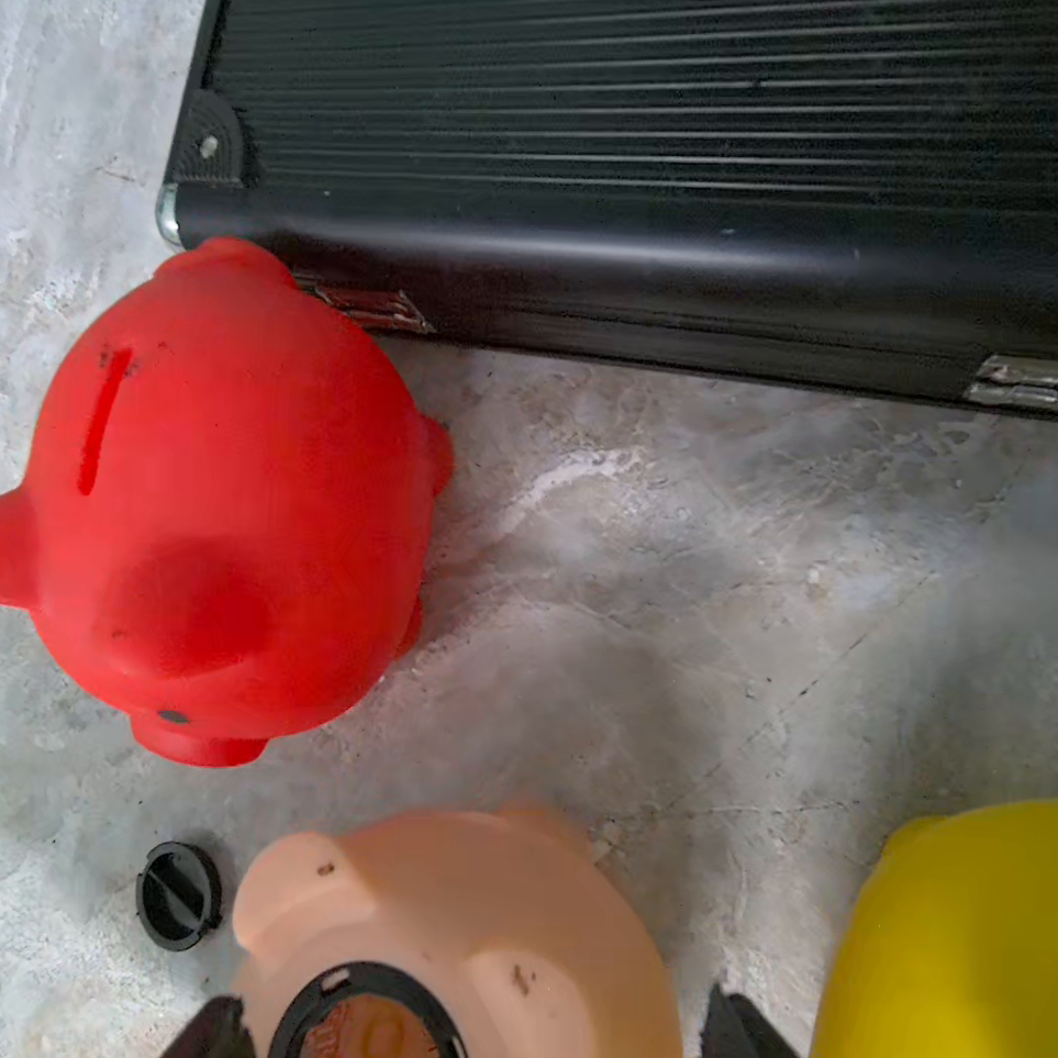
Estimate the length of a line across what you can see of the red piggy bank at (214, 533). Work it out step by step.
Real size ~ 10.3 cm
Edge pixels: (95, 695), (363, 331)
Size in pixels = sqrt((363 - 95)**2 + (695 - 331)**2) = 452 px
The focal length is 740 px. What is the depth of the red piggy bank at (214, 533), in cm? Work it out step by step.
Distance from the camera = focal length * real size / size in pixels = 740 * 10.3 / 452 = 16.9 cm
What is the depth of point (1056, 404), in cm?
15.6
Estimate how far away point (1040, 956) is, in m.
0.107
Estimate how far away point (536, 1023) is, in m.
0.123
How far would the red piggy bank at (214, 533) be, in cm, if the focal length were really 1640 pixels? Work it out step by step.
Distance from the camera = focal length * real size / size in pixels = 1640 * 10.3 / 452 = 37.4 cm
